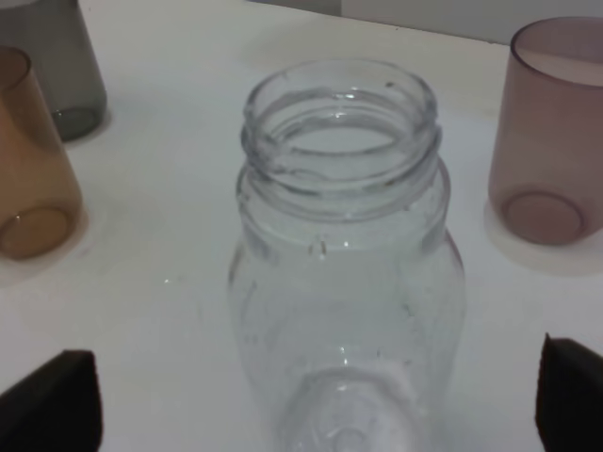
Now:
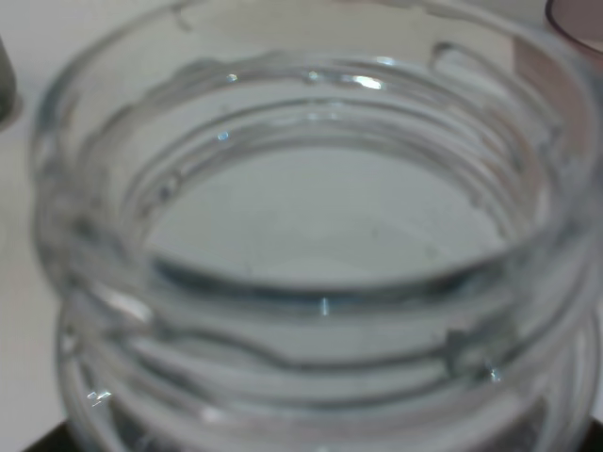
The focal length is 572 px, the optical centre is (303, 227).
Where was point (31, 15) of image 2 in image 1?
[108, 45]
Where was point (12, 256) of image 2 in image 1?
[112, 230]
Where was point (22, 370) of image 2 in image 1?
[126, 308]
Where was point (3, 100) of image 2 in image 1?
[95, 114]
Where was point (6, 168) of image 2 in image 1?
[100, 166]
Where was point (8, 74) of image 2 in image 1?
[100, 94]
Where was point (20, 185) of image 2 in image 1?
[112, 180]
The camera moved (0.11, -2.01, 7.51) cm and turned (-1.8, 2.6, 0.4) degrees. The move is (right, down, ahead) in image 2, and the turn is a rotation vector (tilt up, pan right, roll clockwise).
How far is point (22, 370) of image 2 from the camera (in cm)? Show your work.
Match in image 1: (126, 308)
Lens distortion: small
With the camera's turn undone = (126, 308) rotated by (1.8, -2.6, -0.4) degrees = (98, 292)
Shift in y = 292 - 370 = -78 px
Pixels from centre = 292 - 227 = 65 px
Depth = (focal length * move down - pixels from centre * move ahead) / shift = (572 * (-2.01) - 65 * 7.51) / (-78) = (-1149.72 - 488.15) / (-78) = -1637.87 / (-78) = 21.0 cm
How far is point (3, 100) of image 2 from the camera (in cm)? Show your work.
Match in image 1: (95, 114)
Lens distortion: small
With the camera's turn undone = (95, 114) rotated by (1.8, -2.6, -0.4) degrees = (63, 95)
Shift in x = 63 - 3 = 60 px
Pixels from centre = 63 - 303 = -240 px
Depth = (focal length * move right - pixels from centre * move ahead) / shift = (572 * 0.11 - (-240) * 7.51) / 60 = (62.92 - (-1802.4)) / 60 = 1865.32 / 60 = 31.1 cm
